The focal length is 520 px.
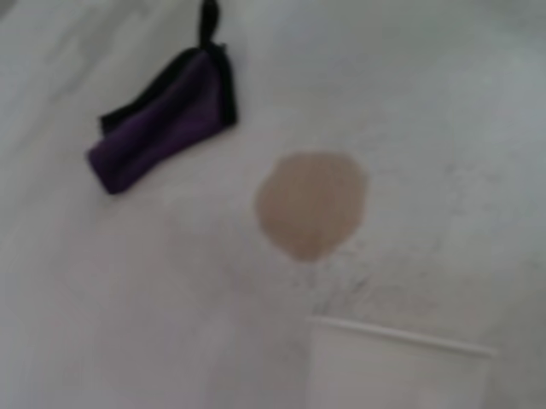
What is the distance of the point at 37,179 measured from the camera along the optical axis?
0.46 meters

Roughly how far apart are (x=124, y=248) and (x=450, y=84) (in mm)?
250

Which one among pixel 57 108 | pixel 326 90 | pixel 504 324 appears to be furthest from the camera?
pixel 57 108

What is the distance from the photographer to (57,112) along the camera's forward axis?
473 millimetres

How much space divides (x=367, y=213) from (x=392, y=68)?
9.6cm

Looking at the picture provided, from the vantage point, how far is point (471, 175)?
0.941ft

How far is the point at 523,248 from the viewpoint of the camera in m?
0.26

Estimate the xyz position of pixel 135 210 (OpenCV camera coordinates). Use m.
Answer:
(-0.100, 0.003, 0.394)

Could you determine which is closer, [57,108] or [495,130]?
[495,130]

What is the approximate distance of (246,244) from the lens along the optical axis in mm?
337

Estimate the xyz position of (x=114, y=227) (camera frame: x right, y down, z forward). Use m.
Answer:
(-0.116, 0.016, 0.398)

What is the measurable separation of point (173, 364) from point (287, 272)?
0.10m

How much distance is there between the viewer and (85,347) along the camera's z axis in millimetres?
373

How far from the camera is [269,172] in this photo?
347 mm

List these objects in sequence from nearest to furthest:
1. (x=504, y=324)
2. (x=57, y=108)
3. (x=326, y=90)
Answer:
(x=504, y=324)
(x=326, y=90)
(x=57, y=108)

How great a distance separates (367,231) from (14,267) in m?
0.30

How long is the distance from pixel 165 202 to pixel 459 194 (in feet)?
0.67

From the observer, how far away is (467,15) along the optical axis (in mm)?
318

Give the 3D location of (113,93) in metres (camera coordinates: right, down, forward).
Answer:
(-0.130, -0.096, 0.440)

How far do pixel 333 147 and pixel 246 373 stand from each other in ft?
0.49

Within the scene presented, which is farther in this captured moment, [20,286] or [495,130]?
[20,286]

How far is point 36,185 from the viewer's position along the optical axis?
1.501 feet

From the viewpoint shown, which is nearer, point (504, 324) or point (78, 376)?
point (504, 324)
